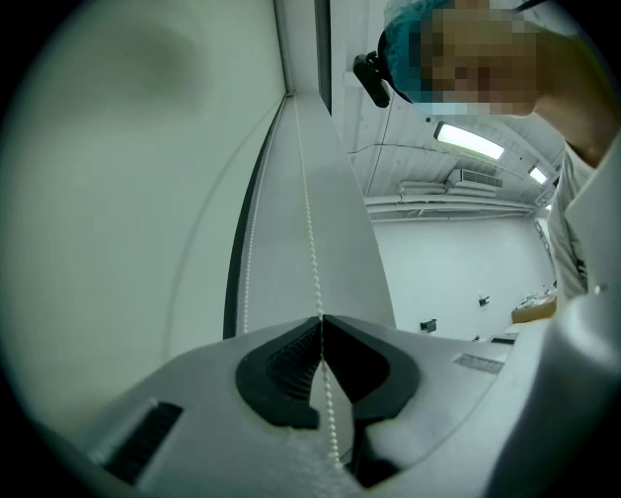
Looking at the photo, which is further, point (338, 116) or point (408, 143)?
point (408, 143)

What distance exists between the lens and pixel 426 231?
6.054 ft

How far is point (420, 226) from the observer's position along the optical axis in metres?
1.886

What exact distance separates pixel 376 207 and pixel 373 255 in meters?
1.691

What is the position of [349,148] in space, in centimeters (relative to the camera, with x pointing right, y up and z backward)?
(41.0, 105.7, -135.9)

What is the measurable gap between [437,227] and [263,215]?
8.464 ft

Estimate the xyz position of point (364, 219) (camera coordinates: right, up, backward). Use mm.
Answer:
(96, 52, -251)

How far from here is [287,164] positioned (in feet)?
1.110

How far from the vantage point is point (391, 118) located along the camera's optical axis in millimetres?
1024

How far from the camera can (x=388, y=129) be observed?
1.133 m

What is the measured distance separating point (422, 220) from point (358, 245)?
7.770ft

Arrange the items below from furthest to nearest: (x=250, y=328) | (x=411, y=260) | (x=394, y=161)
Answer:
(x=411, y=260), (x=394, y=161), (x=250, y=328)

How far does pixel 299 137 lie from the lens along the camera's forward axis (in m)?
0.396

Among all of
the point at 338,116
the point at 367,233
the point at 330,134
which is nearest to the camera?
the point at 367,233

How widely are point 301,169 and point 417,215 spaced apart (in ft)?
7.229

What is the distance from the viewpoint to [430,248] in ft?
5.719

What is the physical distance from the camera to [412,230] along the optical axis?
73.88 inches

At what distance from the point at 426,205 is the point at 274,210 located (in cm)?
214.3

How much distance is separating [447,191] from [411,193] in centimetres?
65.0

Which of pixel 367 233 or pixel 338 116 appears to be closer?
pixel 367 233

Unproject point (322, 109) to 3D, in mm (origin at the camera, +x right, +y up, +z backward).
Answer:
(48, 621, -513)

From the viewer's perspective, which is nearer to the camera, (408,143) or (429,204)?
(408,143)

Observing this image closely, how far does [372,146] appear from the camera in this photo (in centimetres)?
132.2
